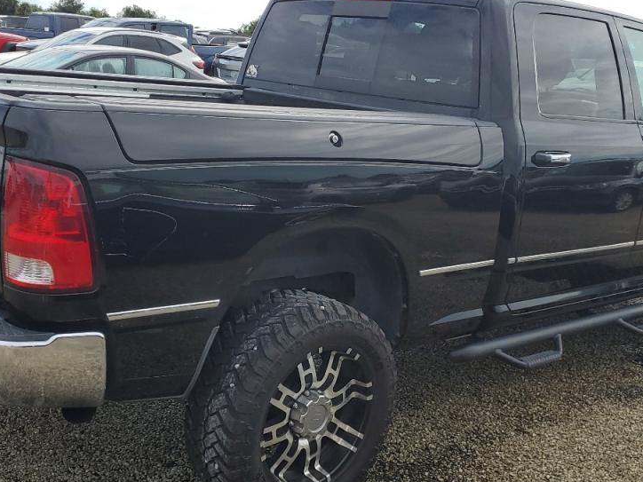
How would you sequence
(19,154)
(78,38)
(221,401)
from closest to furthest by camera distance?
(19,154) → (221,401) → (78,38)

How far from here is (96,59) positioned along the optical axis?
933 centimetres

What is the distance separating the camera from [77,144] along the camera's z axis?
2.27m

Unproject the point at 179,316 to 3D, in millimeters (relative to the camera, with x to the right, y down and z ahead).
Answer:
(-431, 229, 2568)

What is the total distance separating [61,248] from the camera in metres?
2.29

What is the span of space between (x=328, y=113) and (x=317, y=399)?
98cm

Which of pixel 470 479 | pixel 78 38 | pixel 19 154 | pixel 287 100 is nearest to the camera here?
pixel 19 154

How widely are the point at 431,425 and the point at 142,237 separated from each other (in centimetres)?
194

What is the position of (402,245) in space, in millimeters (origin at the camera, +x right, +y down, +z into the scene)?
(296, 16, 3132)

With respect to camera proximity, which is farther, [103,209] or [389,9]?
[389,9]

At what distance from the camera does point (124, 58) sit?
978 centimetres

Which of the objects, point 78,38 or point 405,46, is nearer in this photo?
point 405,46

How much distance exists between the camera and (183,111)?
2.51 metres

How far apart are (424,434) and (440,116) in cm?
139

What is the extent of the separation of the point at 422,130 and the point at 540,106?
73 cm

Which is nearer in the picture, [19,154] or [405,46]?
[19,154]

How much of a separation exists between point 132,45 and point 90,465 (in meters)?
11.5

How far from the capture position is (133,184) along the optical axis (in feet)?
7.78

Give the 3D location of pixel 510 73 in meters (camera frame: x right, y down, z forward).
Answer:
(0.76, -0.68, 3.50)

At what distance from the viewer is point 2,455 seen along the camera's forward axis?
3.22m

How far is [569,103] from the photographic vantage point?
379 cm

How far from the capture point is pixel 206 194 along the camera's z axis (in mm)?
2528

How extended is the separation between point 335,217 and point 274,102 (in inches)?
59.9
